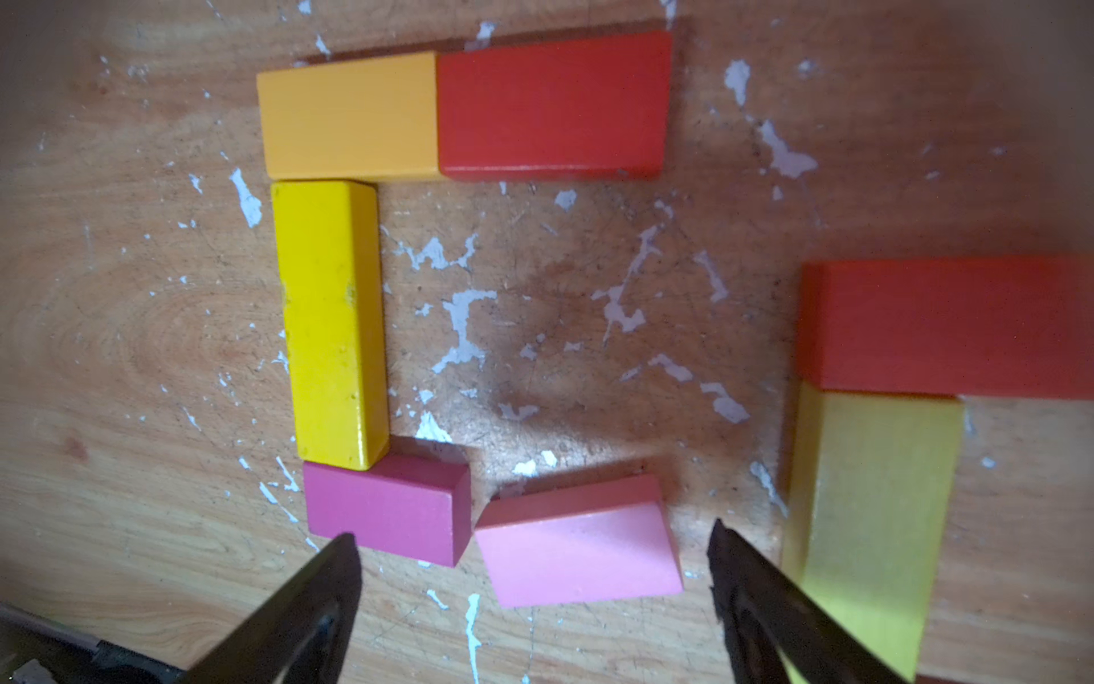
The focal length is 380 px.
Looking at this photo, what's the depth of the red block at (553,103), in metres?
0.097
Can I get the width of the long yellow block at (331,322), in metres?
0.033
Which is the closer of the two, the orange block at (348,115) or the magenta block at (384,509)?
orange block
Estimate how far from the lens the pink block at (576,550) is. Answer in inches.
4.7
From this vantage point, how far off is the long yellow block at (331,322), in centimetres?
12.7
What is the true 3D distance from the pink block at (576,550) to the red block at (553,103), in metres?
0.120
